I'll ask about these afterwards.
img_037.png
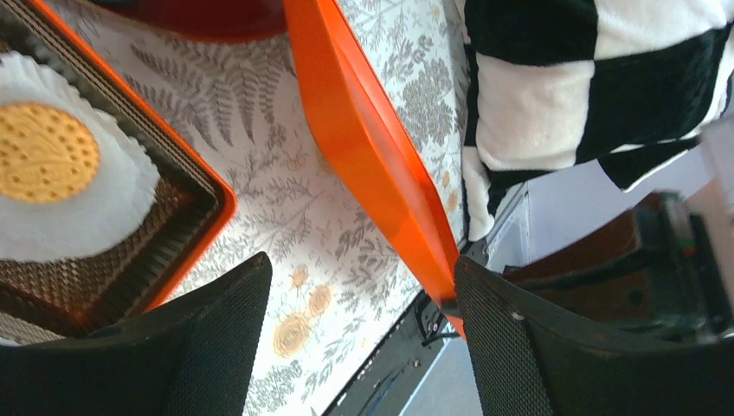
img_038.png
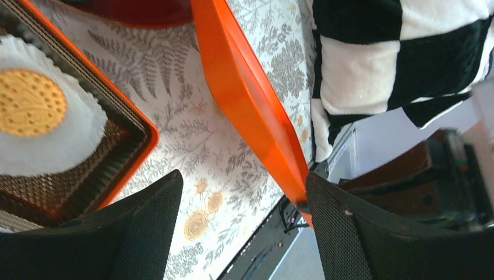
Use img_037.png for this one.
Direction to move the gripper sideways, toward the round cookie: left.
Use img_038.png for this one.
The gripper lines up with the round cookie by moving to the left.
